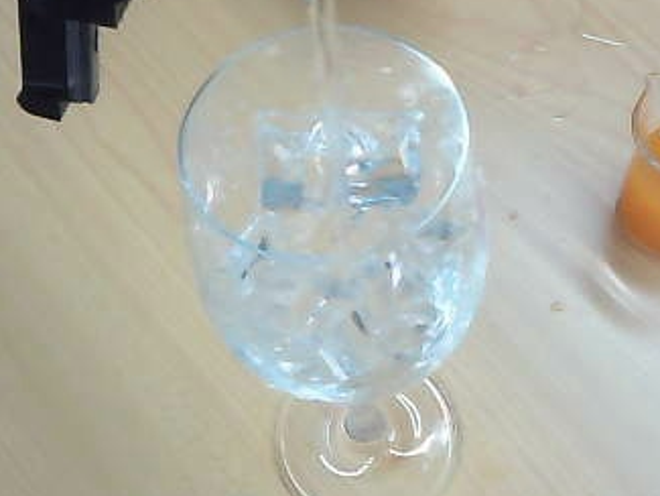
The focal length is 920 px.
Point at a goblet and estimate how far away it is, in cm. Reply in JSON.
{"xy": [336, 226], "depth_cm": 22.5}
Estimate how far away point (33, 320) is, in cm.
41.2
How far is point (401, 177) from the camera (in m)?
0.221
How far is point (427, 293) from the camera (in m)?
0.226
